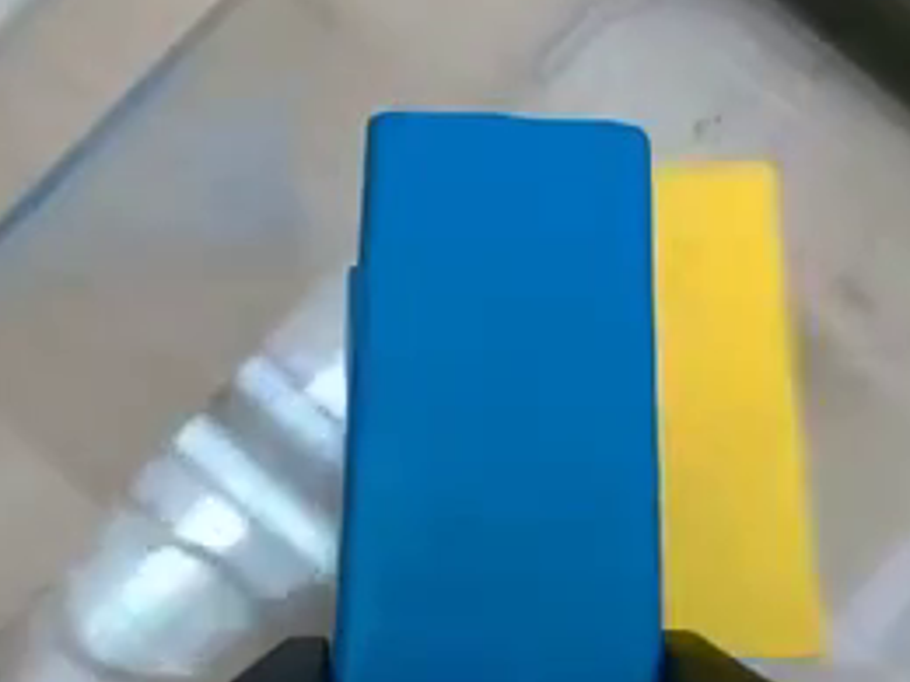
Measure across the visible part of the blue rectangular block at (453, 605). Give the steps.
True size ≈ 2.7 cm
Opposite edges: (337, 605), (659, 605)
Apparent size = 659 - 337 = 322 px
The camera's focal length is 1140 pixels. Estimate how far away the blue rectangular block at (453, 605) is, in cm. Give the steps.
Depth = focal length × true size / apparent size = 1140 × 2.7 / 322 = 9.6 cm
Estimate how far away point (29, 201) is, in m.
0.21
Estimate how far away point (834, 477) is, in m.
0.20
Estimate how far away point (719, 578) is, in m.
0.17
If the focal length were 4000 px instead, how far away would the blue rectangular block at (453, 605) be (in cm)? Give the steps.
Depth = focal length × true size / apparent size = 4000 × 2.7 / 322 = 33.5 cm
